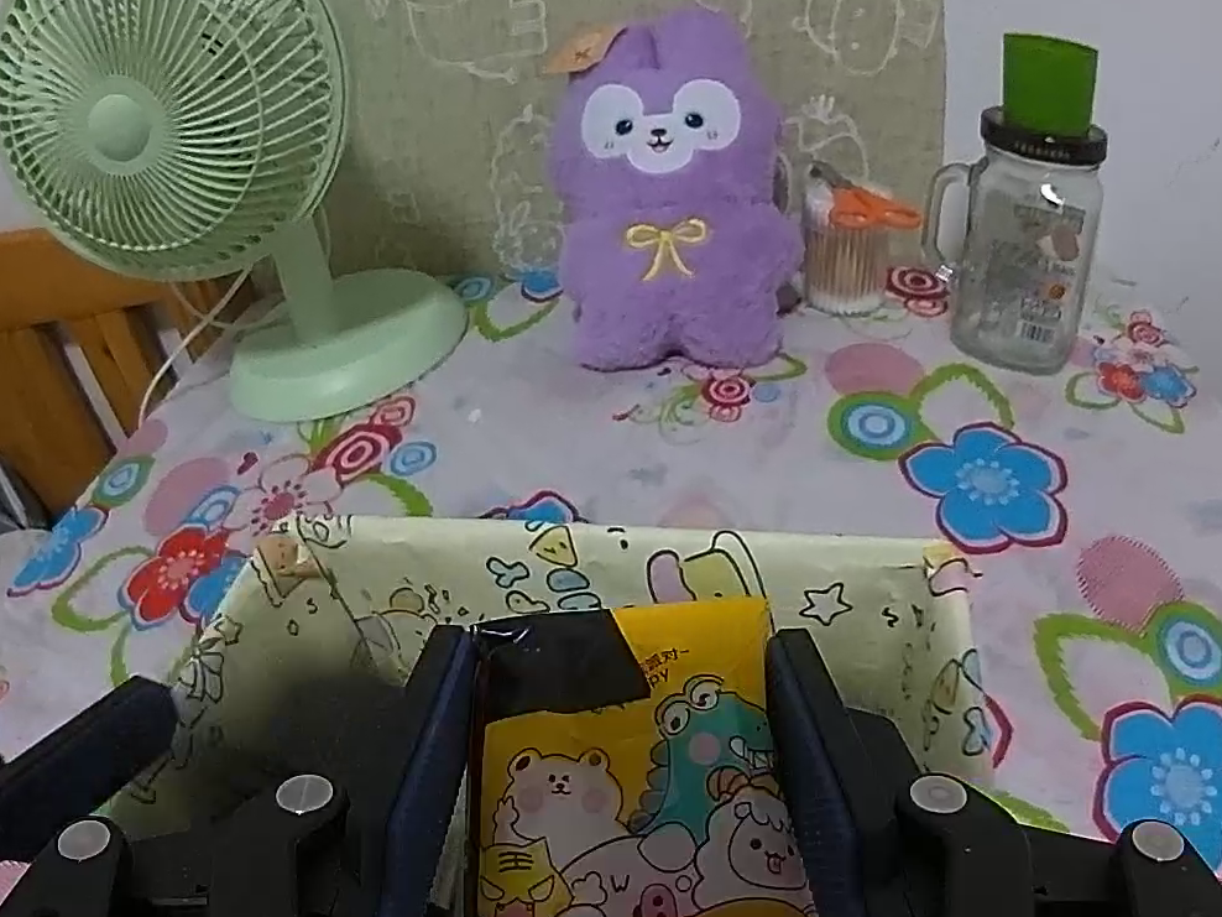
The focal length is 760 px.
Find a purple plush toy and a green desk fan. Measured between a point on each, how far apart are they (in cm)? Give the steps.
Purple plush toy: at (663, 141), depth ≈ 39.3 cm
Green desk fan: at (168, 84), depth ≈ 27.3 cm
Offset in the image plane ≈ 22.9 cm
Depth offset = 39.3 - 27.3 = 12.0 cm
Distance = √(offset in the image plane² + depth offset²) = √(22.9² + 12.0²) = 25.9 cm
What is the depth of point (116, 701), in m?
0.126
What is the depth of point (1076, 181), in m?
0.322
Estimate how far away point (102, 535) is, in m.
0.375
